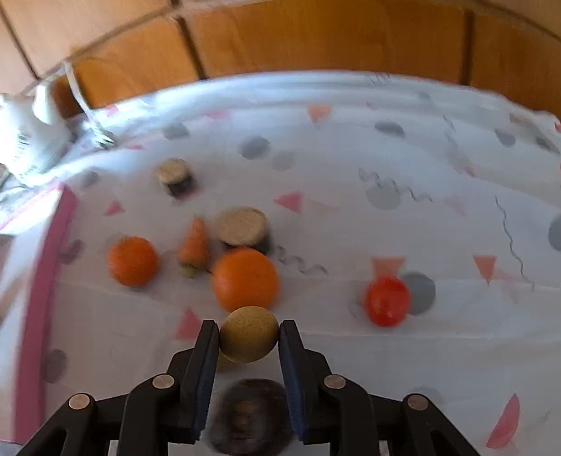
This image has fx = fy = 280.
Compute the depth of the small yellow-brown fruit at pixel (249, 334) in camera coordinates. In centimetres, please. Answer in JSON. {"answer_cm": 11.1}
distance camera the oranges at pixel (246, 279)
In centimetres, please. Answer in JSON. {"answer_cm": 15.9}
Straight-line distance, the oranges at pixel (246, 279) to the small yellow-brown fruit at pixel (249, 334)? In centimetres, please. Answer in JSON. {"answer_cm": 5.0}
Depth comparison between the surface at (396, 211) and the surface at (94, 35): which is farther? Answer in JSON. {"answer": "surface at (94, 35)"}
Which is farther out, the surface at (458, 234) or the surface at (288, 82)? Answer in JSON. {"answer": "surface at (288, 82)"}
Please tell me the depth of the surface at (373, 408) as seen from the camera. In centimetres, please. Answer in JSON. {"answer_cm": 6.2}
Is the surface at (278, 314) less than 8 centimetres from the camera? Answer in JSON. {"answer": false}
